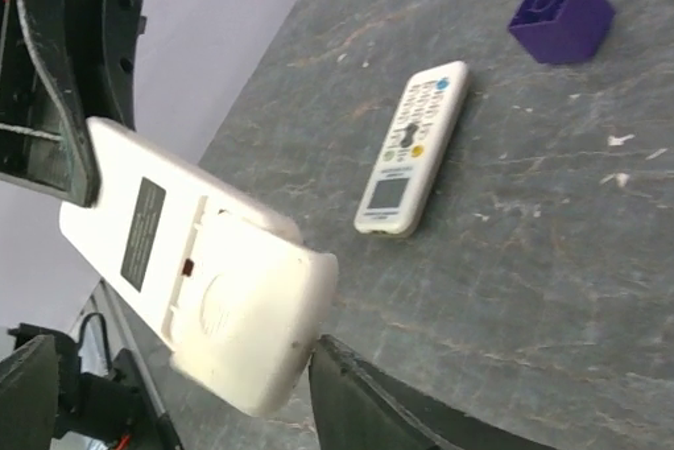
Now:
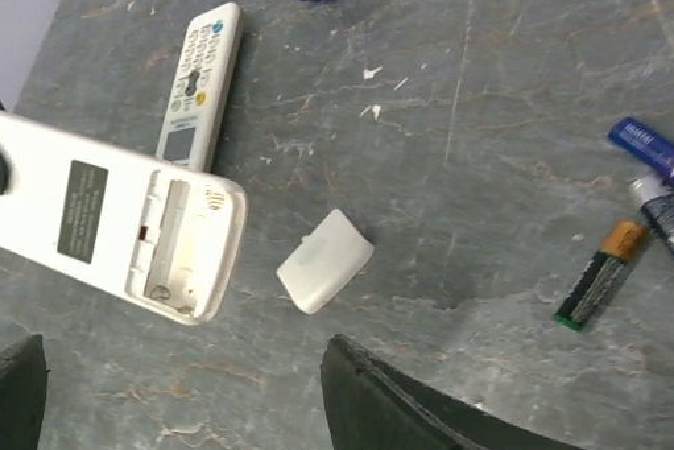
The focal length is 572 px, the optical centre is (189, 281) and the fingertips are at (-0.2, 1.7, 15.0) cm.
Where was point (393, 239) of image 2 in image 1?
[633, 313]
